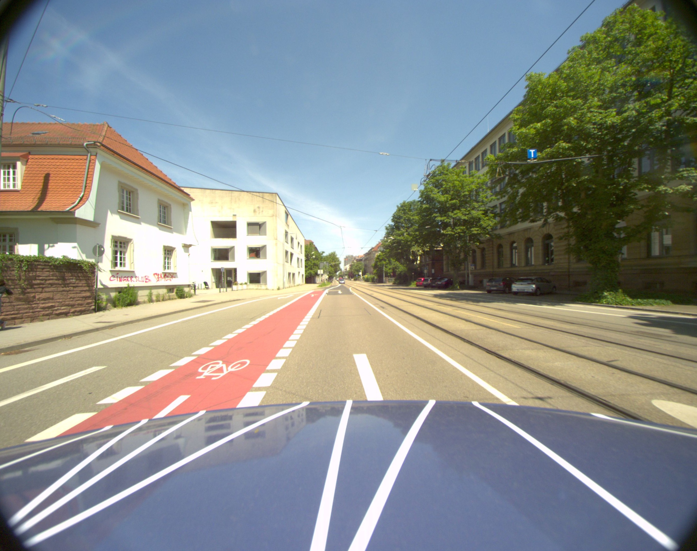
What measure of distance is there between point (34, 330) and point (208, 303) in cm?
862

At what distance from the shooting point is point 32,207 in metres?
11.0

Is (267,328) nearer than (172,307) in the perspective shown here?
Yes

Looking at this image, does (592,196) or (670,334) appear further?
(592,196)

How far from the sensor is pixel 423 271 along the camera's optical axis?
174ft

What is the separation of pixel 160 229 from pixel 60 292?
26.3 feet

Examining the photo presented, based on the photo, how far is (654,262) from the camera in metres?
15.4

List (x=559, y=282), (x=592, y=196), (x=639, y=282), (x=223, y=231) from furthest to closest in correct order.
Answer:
(x=223, y=231) → (x=559, y=282) → (x=639, y=282) → (x=592, y=196)

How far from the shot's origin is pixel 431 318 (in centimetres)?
956

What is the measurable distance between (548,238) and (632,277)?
8285mm

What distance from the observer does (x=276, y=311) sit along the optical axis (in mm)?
12631

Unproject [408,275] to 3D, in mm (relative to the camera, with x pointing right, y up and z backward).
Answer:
(10897, 574, -45452)

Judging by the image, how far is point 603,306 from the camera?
12274 mm

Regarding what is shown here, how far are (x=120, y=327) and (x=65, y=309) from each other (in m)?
3.20

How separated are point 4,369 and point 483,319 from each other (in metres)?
12.9

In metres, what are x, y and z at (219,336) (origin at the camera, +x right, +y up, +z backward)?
(-3.94, -1.77, -7.42)

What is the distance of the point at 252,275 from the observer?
129ft

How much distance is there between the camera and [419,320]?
30.3 ft

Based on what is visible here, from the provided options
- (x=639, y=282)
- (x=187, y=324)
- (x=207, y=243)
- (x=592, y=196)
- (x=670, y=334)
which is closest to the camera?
(x=670, y=334)

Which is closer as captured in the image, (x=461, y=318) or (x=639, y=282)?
(x=461, y=318)

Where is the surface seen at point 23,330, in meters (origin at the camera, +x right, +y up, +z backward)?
(-11.03, -1.77, -8.27)

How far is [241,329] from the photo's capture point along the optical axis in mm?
8523

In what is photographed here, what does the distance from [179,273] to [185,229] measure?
3.56 metres
